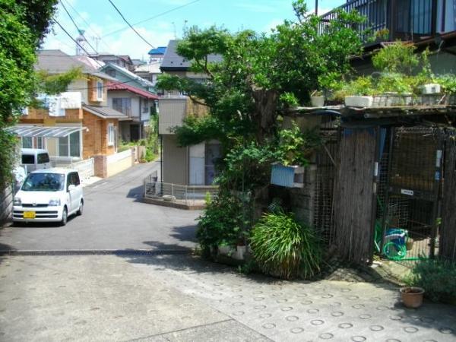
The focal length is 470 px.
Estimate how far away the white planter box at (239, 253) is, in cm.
953.9
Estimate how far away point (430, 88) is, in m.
7.93
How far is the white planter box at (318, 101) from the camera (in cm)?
914.1
